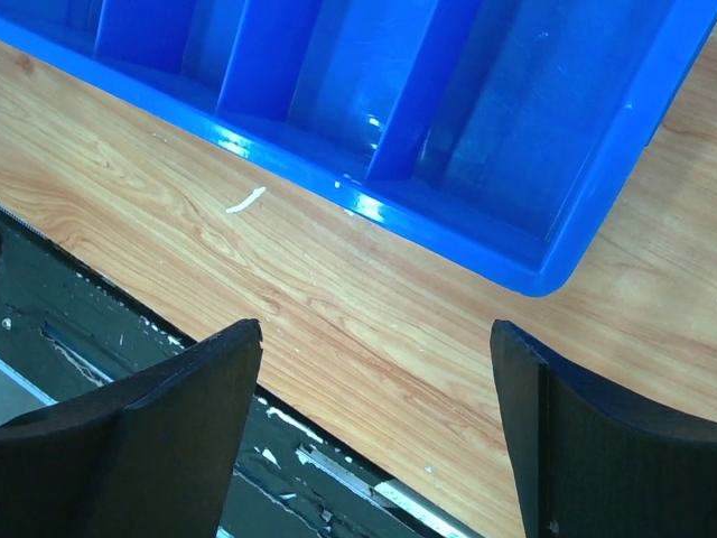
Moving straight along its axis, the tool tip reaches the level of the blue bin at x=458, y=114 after five inches.
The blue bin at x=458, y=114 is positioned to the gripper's right.
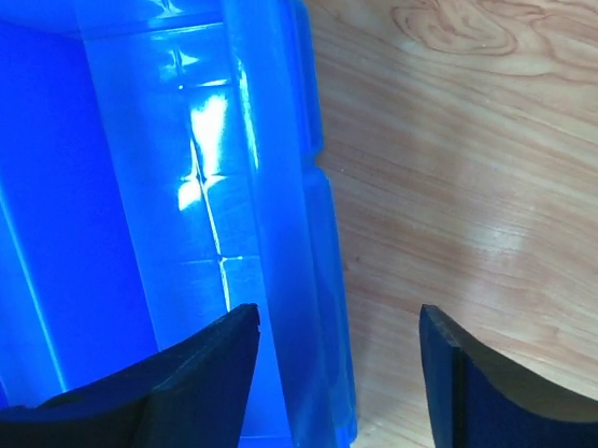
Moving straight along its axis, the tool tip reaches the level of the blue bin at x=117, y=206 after two inches.
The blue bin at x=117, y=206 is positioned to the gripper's left.
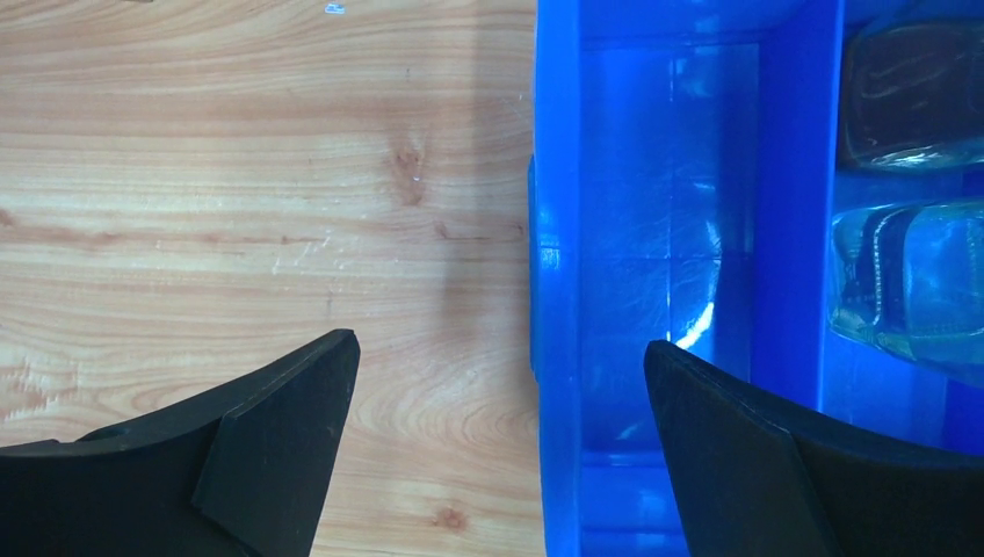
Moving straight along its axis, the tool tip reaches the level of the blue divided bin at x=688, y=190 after four inches.
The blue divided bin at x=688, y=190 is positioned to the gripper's right.
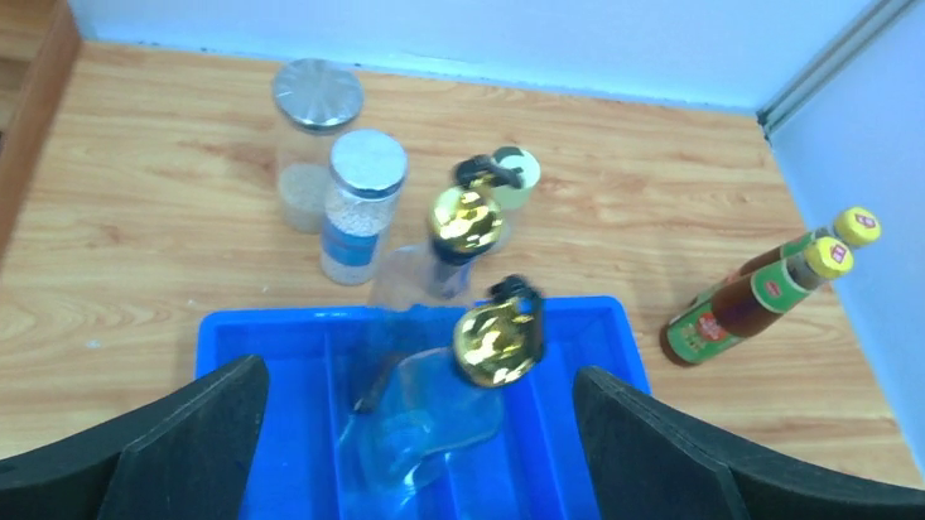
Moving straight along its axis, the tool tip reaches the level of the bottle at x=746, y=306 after nine inches.
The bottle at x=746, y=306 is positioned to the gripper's right.
